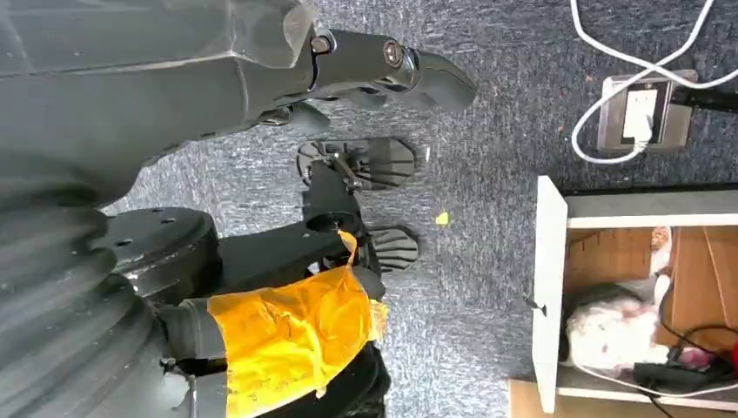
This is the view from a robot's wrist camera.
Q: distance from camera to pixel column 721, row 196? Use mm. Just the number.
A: 560
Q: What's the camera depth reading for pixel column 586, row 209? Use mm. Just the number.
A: 570
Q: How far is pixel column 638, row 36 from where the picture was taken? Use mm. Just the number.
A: 552
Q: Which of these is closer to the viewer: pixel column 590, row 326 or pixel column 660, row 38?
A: pixel column 660, row 38
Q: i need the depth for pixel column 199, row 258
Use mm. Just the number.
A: 251
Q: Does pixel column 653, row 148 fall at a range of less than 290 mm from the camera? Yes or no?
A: No.
